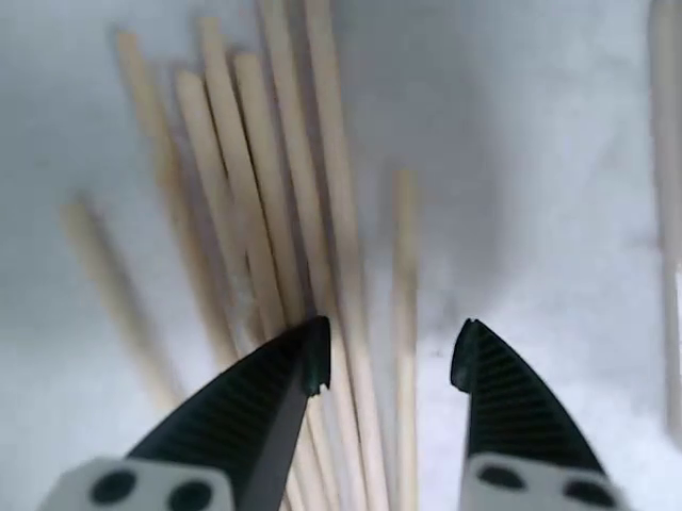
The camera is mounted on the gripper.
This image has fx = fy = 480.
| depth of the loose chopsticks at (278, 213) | 12 centimeters |
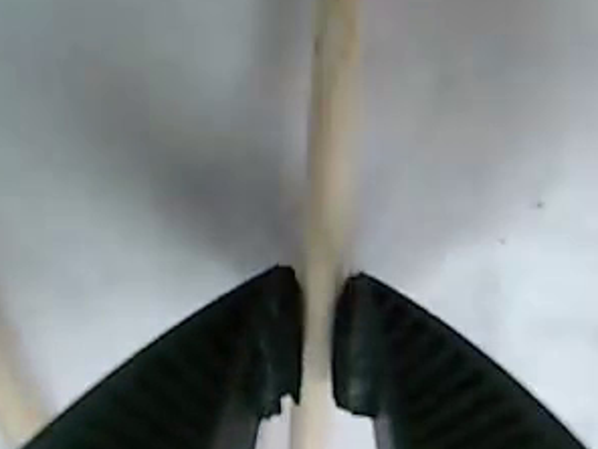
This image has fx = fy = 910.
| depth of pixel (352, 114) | 13 centimeters |
